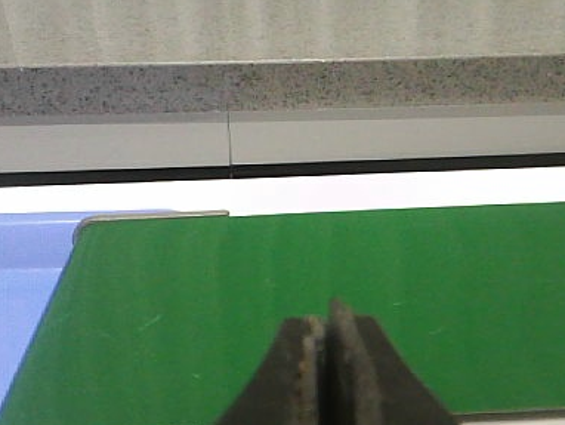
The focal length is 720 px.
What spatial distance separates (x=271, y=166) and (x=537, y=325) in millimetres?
330

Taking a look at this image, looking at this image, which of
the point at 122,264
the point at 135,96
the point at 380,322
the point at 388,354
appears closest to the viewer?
the point at 388,354

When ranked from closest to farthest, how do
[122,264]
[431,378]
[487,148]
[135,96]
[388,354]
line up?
[388,354] < [431,378] < [122,264] < [135,96] < [487,148]

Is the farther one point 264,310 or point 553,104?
point 553,104

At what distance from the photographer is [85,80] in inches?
21.38

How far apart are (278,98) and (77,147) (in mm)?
165

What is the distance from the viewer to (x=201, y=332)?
0.306 metres

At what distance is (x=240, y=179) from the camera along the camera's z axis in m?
0.580

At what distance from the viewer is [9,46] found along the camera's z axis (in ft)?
1.902

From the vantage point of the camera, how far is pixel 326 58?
0.541m

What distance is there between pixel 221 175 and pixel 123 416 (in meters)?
0.348

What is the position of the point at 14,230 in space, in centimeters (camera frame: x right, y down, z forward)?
(-16.7, 1.1, 46.7)

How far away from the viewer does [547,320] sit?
0.298 metres

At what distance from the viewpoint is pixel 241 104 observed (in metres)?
0.555

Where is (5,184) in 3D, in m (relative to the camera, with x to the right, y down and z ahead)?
(-0.221, -0.023, 0.596)

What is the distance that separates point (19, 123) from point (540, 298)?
0.417 meters

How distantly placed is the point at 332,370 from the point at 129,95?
0.470m

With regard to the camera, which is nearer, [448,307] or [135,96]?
[448,307]

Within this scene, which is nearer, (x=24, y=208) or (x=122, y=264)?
(x=122, y=264)

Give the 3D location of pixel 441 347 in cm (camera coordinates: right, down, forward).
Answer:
(6.3, 5.4, 28.8)

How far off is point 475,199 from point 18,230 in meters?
0.314

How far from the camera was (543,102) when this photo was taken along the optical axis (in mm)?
560

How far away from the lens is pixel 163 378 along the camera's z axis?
0.283 meters
